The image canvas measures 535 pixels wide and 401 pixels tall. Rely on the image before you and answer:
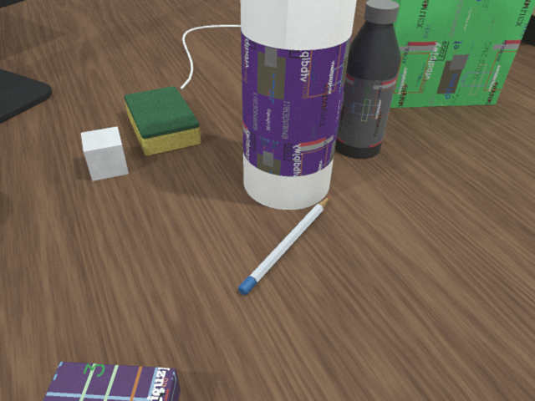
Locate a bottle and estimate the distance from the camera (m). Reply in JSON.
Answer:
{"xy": [369, 82], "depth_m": 0.424}

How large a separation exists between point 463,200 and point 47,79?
1.838 feet

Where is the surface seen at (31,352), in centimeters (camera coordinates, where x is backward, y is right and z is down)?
(-30.0, -16.2, 10.5)

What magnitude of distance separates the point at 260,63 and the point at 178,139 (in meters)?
0.179

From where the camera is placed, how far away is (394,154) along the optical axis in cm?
49.2

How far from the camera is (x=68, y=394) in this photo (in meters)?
0.249

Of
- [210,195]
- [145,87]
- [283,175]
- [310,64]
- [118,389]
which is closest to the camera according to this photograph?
[118,389]

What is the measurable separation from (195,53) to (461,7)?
1.275 ft

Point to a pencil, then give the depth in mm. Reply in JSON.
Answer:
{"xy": [281, 249], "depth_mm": 367}

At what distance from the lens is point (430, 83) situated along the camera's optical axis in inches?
21.84

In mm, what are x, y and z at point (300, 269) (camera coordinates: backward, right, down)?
(-361, 27, 57)

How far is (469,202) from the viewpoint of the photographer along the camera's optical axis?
0.431 metres

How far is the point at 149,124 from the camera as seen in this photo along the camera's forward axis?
0.475 meters

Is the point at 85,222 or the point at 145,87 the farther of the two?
the point at 145,87

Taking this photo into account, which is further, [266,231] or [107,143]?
[107,143]

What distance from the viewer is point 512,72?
666 millimetres

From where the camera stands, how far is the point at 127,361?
11.68 inches

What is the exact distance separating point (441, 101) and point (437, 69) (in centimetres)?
4.8

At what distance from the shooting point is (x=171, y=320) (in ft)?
1.056
